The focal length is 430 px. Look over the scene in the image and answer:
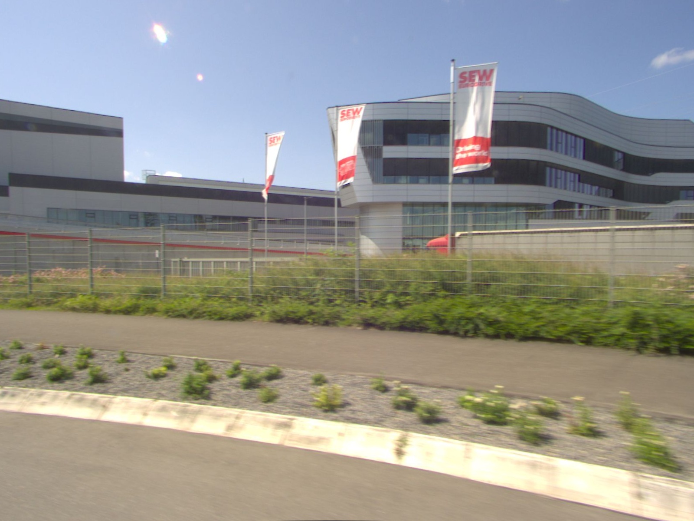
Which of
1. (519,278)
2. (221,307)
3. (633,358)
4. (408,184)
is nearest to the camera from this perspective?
(633,358)

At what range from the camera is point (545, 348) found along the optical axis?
20.7 feet

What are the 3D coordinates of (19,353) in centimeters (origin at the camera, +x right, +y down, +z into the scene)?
(-512, 140, 642)

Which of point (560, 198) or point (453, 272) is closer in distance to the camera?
point (453, 272)

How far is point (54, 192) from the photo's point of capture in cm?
6065

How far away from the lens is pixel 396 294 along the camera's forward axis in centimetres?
861

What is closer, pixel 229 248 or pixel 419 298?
pixel 419 298

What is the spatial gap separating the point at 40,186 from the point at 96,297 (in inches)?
2490

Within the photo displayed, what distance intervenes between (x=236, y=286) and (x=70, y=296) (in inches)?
212

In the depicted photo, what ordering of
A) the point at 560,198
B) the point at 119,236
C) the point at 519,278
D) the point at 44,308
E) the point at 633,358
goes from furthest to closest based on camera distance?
the point at 560,198, the point at 119,236, the point at 44,308, the point at 519,278, the point at 633,358

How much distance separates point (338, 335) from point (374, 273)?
2.28 meters

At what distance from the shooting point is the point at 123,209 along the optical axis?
6577cm

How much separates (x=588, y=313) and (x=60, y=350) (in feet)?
27.1

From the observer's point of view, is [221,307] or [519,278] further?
[221,307]

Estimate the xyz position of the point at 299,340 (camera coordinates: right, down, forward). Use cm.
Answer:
(-79, 126, 693)

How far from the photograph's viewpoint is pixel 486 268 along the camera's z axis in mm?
8526

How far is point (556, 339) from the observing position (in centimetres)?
665

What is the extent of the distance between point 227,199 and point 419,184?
40.1 meters

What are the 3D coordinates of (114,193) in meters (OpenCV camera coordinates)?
(-36.25, -9.99, 64.94)

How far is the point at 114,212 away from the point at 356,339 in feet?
226

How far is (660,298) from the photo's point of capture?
704 cm

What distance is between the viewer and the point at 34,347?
6700 millimetres

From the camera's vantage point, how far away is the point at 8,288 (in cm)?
1493
